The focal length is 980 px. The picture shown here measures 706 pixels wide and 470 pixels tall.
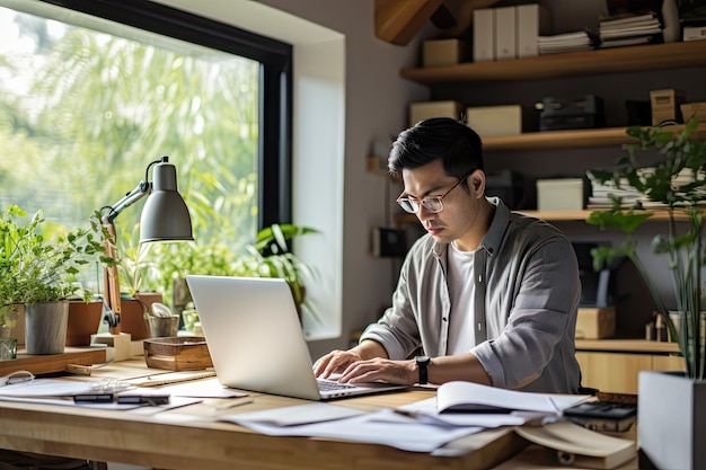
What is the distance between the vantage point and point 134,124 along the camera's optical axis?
376 centimetres

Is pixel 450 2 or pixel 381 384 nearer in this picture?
pixel 381 384

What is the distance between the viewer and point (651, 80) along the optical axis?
15.0 feet

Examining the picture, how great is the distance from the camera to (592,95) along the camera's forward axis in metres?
4.45

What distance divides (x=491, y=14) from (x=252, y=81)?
121cm

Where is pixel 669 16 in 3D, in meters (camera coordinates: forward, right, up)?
(4.27, 1.38, 0.96)

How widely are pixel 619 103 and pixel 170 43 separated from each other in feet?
6.95

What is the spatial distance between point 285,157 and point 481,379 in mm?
2310

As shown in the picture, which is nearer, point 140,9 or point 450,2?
point 140,9

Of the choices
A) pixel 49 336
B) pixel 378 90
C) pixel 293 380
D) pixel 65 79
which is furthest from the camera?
pixel 378 90

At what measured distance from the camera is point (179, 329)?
149 inches

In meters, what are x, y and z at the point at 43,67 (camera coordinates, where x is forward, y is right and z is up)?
(3.37, -1.07, 0.58)

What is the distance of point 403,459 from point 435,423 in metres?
0.19

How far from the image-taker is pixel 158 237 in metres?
2.78

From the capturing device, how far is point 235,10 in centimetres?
385

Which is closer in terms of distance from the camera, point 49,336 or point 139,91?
point 49,336

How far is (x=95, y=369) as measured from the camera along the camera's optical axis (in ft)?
9.05

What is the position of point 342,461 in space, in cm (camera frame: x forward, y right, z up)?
(173, -2, -40)

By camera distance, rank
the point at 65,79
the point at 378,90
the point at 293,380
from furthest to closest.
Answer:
the point at 378,90, the point at 65,79, the point at 293,380

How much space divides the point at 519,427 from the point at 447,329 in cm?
106

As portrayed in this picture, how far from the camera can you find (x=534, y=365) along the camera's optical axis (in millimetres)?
2443

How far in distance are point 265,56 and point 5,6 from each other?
1407 mm

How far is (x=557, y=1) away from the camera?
4.80 meters
